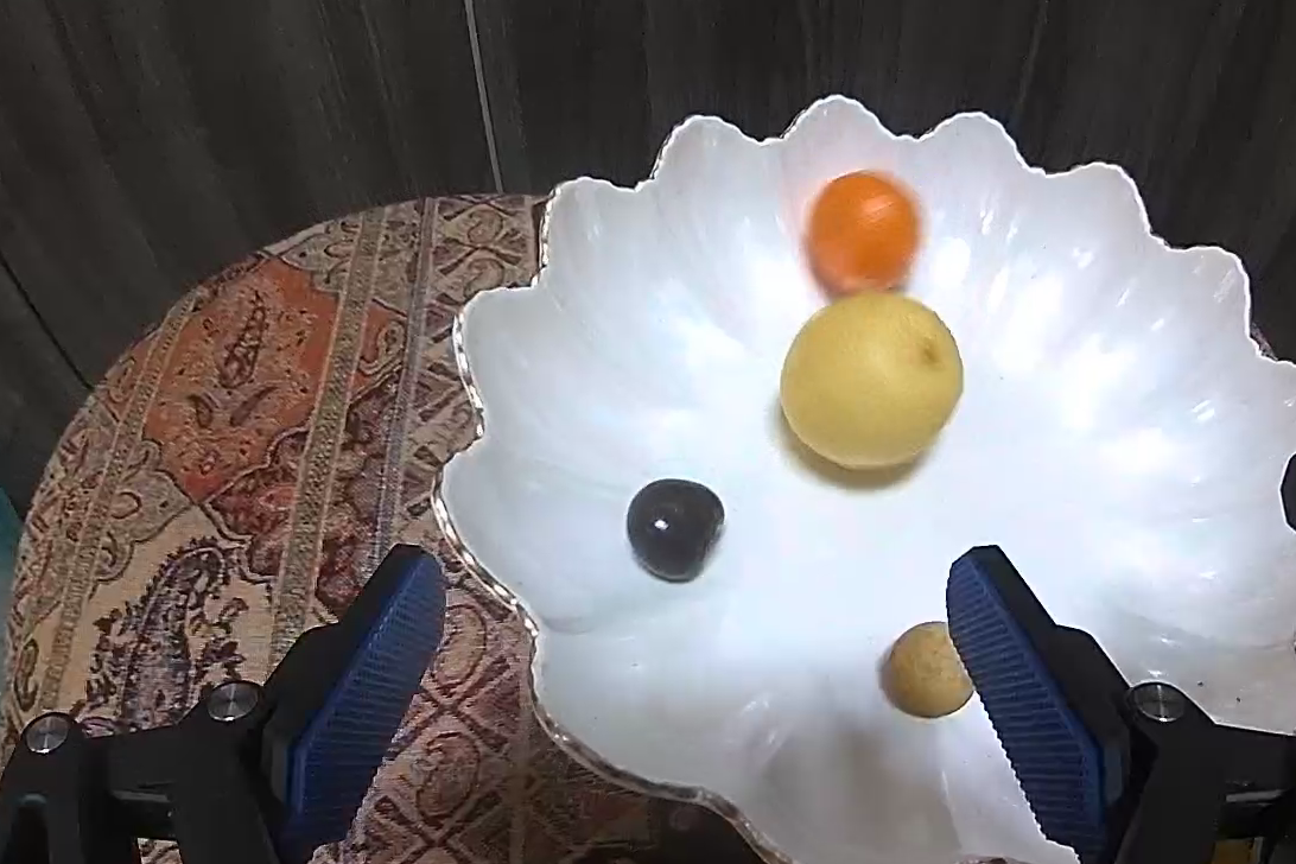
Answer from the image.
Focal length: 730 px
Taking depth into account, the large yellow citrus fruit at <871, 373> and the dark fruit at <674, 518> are 2.8 inches apart.
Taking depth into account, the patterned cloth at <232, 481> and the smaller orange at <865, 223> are 10.4 inches apart.
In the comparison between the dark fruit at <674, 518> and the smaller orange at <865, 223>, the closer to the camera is the dark fruit.
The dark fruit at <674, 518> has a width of 1.1 inches.
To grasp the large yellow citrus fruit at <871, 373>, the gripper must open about 2.1 inches.
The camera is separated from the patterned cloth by 9.3 inches.
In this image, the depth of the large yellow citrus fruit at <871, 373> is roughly 8.1 inches.
